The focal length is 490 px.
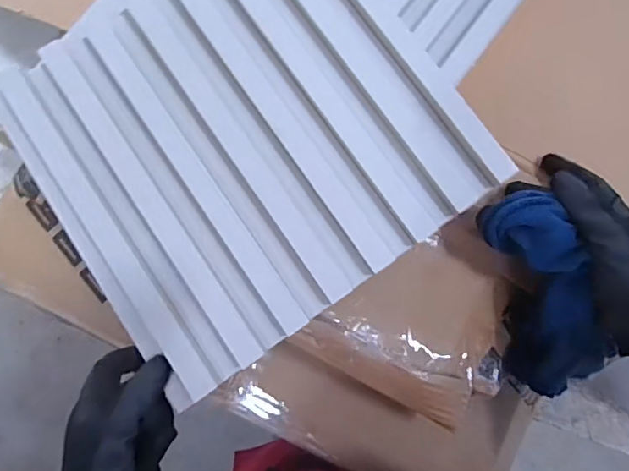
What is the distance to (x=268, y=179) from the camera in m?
0.358

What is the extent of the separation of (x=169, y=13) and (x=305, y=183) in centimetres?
17.1

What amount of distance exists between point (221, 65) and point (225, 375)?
8.93 inches

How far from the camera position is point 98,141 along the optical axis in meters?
0.367

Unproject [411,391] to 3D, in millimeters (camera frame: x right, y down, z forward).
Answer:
(80, 128, 409)

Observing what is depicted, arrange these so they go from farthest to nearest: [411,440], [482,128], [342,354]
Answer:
[411,440], [342,354], [482,128]

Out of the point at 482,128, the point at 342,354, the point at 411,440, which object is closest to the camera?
the point at 482,128

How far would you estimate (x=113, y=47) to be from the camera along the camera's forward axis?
0.373 metres

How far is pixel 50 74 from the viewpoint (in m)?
0.372

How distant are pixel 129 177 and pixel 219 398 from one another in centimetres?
24.6

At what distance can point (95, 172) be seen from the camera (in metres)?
0.364

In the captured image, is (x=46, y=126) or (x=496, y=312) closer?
(x=46, y=126)

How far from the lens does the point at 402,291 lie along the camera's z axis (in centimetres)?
41.1

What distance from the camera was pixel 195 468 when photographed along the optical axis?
1.322 metres

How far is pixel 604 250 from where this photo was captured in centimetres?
32.7

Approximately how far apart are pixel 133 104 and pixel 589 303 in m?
0.370

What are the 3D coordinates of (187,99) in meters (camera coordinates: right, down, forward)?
(-0.096, -0.104, 0.367)

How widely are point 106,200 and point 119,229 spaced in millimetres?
24

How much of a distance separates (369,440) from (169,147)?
1.099 ft

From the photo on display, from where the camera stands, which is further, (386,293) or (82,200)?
(386,293)

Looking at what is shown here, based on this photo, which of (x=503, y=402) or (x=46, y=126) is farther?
(x=503, y=402)

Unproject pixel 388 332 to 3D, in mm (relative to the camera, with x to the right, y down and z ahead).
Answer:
(62, 80, 410)

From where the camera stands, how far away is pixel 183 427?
4.386 ft
